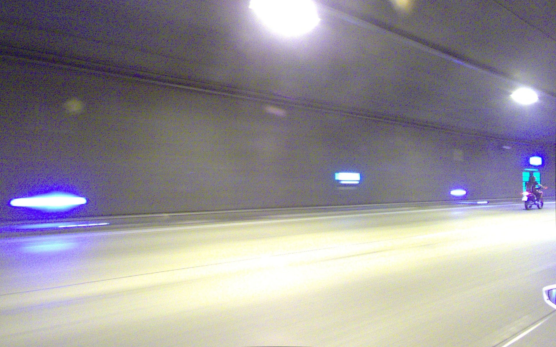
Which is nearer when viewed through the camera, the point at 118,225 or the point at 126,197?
the point at 118,225

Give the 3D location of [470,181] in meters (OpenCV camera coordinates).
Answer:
(12.48, 0.37, 18.69)

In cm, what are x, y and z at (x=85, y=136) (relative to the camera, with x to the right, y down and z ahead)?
(-557, -109, 815)

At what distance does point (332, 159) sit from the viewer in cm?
1284

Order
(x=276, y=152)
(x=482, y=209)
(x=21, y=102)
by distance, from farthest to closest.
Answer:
(x=482, y=209), (x=276, y=152), (x=21, y=102)

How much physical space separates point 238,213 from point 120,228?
11.9 ft

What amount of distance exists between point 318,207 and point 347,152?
316 cm

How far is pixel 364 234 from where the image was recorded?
7.14 meters

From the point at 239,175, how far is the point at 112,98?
15.1 ft

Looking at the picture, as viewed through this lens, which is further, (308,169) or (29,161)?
(308,169)

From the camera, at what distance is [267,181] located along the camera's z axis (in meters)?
11.1

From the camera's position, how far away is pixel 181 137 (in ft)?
31.2

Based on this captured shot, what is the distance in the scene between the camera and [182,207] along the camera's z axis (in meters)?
9.46

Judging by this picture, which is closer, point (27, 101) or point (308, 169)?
point (27, 101)

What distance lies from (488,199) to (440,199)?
12.1ft

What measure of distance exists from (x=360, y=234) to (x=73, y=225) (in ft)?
23.8

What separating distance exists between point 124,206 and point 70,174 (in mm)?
1621

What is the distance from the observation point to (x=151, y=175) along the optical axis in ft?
29.5

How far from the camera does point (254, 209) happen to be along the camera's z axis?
10.8 metres

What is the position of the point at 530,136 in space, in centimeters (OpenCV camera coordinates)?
(1917, -291, 2179)

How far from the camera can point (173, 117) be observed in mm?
9385

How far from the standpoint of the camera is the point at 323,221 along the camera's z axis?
914 centimetres

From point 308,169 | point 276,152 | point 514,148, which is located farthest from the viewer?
point 514,148
